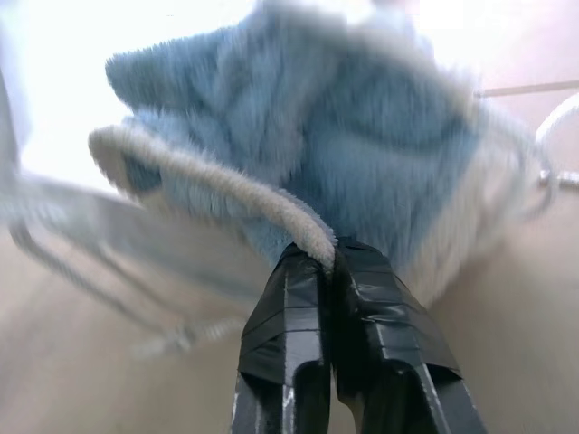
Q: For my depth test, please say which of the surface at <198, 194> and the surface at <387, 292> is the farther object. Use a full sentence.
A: Between the surface at <198, 194> and the surface at <387, 292>, the object deeper in the scene is the surface at <198, 194>.
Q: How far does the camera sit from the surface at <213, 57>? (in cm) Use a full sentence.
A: The distance from the camera to the surface at <213, 57> is 9.2 cm.
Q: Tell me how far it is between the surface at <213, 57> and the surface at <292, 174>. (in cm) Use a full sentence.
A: Measured in 3D, the distance from the surface at <213, 57> to the surface at <292, 174> is 3.7 cm.
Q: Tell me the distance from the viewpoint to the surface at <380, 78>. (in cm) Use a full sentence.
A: Looking through the camera, the surface at <380, 78> is about 8.8 cm away.
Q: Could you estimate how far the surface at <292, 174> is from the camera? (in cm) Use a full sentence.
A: The range from the camera to the surface at <292, 174> is 9.5 cm.
